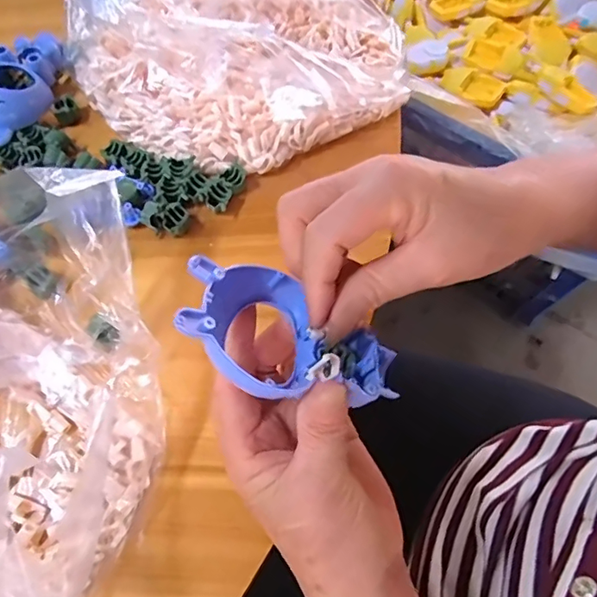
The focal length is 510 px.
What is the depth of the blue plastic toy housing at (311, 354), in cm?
22.4
